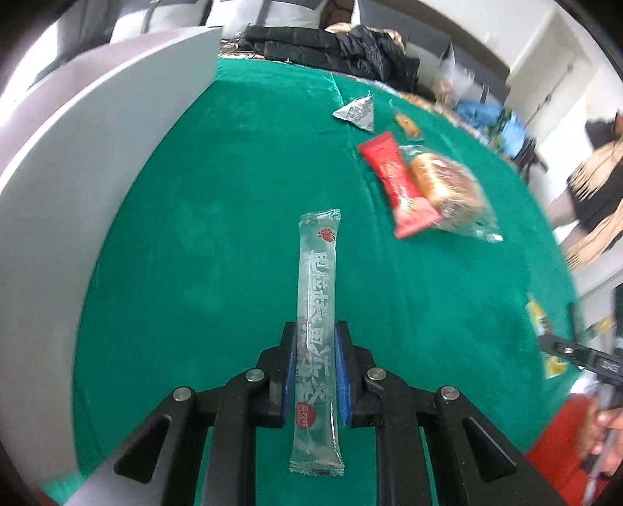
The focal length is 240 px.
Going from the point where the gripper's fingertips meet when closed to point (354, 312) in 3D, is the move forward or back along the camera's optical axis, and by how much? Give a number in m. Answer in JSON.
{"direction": "forward", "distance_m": 0.025}

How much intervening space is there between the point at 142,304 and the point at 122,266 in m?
0.03

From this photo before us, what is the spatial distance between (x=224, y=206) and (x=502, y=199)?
19.07 inches

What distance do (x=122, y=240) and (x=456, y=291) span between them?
0.908ft

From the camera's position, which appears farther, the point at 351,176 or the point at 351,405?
the point at 351,176

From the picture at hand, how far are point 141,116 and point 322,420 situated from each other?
23.7cm

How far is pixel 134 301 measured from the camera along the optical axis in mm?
117

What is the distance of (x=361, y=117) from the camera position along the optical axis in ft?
0.90

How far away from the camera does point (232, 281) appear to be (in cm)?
14.3

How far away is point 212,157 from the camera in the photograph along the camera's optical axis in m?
0.19

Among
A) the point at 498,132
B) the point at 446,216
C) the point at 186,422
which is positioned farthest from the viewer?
the point at 498,132

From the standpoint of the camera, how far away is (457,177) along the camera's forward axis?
0.20 m

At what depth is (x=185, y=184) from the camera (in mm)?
166

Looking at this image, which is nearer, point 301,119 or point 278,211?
point 278,211

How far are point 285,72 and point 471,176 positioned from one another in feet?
1.23

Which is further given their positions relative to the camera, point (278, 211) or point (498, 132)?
point (498, 132)

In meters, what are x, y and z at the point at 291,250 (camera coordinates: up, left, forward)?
(0.011, 0.015, 0.165)

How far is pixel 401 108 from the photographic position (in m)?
0.40

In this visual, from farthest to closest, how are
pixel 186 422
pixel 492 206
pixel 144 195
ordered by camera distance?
pixel 492 206, pixel 144 195, pixel 186 422

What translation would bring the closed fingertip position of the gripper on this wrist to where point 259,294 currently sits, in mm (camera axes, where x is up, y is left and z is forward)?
(18, 33, 14)

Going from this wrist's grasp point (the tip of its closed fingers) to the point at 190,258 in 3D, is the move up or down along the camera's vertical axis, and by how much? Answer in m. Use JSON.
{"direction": "up", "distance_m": 0.041}

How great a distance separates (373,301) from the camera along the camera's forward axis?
16.4cm

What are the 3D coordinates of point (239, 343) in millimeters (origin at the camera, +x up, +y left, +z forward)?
(-43, 42, 127)

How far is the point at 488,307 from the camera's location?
19.8cm

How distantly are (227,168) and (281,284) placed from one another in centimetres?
11.6

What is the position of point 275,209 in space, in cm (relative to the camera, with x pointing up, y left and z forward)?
(4.4, 2.9, 17.8)

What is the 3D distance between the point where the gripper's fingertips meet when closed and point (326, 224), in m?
0.06
